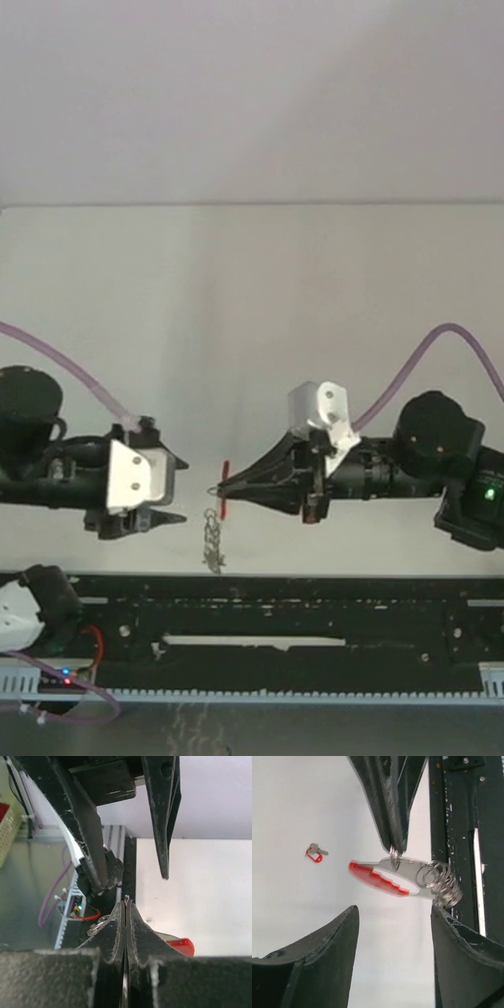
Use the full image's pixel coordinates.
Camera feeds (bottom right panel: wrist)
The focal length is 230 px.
[request] Which is farther out, the point at [387, 772] or the small red tag near [313, 854]?
[reply] the small red tag near [313, 854]
[request] Need depth of the point at [359, 829] from the camera. I need it in inches. Round it. Don't use digits.
[reply] twenty inches
[request] Give the 3D distance separating the small red tag near [313, 854] and the point at [408, 948]. I need it in inches. Round it. Don't use digits.
[reply] twelve inches
